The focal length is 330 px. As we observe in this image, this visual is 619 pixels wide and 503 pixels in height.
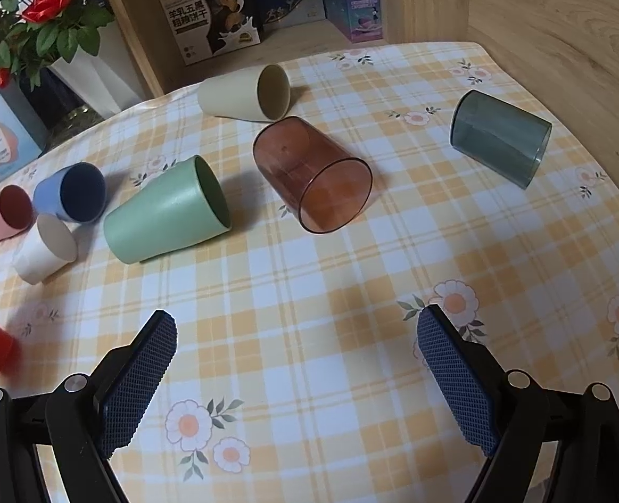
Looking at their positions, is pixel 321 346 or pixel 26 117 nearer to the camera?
pixel 321 346

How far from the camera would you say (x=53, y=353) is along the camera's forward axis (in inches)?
9.52

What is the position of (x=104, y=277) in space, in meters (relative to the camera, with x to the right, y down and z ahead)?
(-0.205, 0.030, 0.284)

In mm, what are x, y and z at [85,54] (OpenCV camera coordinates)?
(-329, -287, 336)

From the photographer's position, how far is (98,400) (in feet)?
0.209

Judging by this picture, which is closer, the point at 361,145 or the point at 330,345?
the point at 330,345

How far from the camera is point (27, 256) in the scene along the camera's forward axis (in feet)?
0.836

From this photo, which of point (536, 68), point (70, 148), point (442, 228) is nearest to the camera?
point (442, 228)

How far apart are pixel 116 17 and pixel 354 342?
0.494m

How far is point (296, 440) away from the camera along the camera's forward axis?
0.190 m

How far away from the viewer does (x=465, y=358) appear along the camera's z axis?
82mm

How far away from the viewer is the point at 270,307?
0.806ft

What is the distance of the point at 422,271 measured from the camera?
0.798ft

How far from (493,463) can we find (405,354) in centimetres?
16.8

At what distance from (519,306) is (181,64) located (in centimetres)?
69.1

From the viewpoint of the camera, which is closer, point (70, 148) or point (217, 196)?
point (217, 196)

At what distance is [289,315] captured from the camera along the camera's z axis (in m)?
0.240

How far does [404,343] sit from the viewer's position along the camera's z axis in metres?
0.216

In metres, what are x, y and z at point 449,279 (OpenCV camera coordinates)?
(0.107, 0.023, 0.236)

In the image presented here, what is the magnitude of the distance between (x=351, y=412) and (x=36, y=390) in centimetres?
29.7

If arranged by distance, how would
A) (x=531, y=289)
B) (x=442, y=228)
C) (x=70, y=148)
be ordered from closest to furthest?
(x=531, y=289)
(x=442, y=228)
(x=70, y=148)

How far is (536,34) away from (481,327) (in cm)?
39.1

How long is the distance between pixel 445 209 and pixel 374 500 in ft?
0.768
